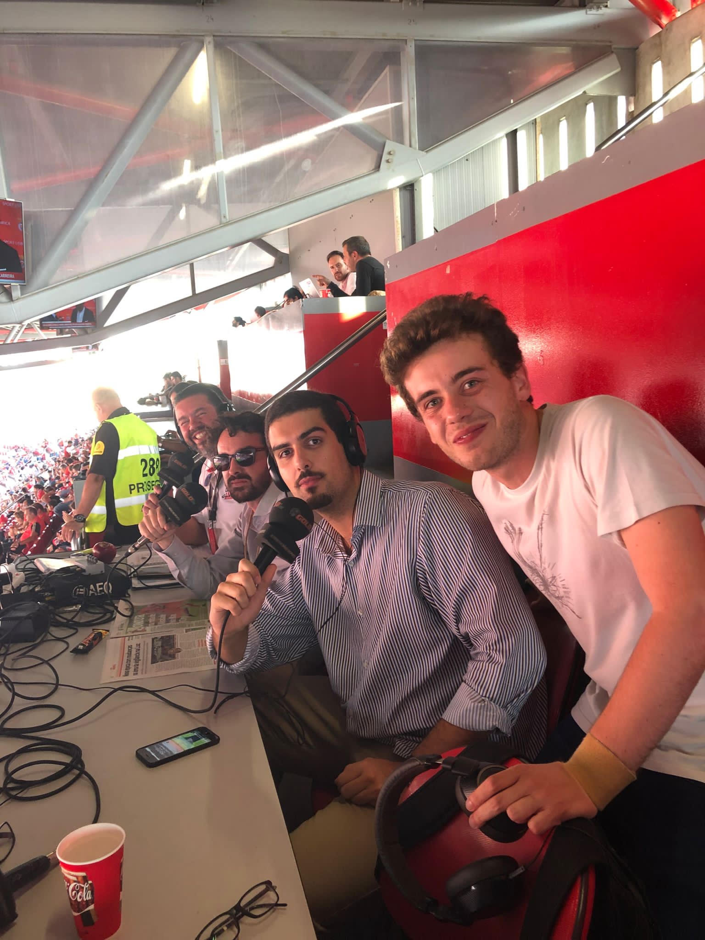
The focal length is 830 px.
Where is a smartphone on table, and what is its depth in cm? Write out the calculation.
Position in the image: (177, 746)
Edge pixels: (137, 758), (216, 734)
Span in the image = √((216 - 137)² + (758 - 734)²) = 83 px
True span ≈ 12.4 cm
Depth = focal length × true span / span in the image = 830 × 12.4 / 83 = 124.0 cm
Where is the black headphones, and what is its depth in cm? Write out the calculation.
Position in the image: (469, 880)
Edge pixels: (405, 761), (490, 915)
Span in the image = √((490 - 405)² + (915 - 761)²) = 176 px
True span ≈ 20.1 cm
Depth = focal length × true span / span in the image = 830 × 20.1 / 176 = 94.8 cm
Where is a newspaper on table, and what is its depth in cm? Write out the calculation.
Position in the image: (158, 641)
Edge pixels: (103, 661), (208, 623)
Span in the image = √((208 - 103)² + (661 - 623)²) = 112 px
True span ≈ 21.8 cm
Depth = focal length × true span / span in the image = 830 × 21.8 / 112 = 161.6 cm
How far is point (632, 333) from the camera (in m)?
1.29
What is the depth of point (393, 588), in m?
1.45
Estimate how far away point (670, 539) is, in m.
1.02
